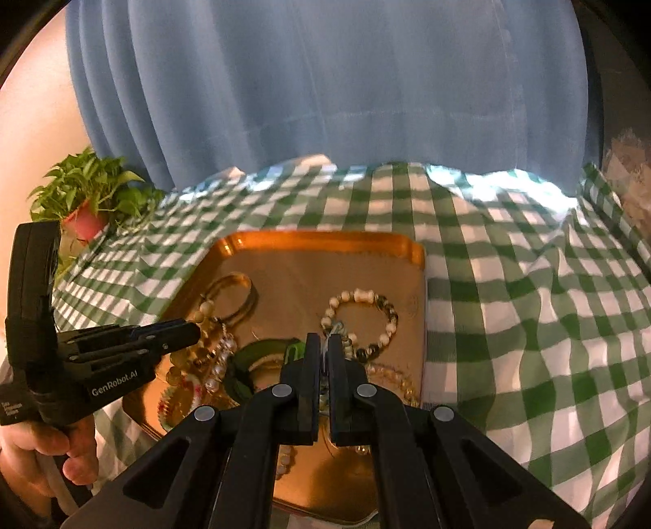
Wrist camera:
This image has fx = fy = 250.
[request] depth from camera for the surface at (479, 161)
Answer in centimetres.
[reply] 29.7 cm
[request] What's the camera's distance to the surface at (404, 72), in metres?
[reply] 0.248 m
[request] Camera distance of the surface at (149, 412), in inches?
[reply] 6.3 in
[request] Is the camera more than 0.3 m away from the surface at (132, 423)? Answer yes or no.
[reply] no
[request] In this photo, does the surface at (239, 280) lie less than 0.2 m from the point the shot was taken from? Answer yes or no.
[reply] no
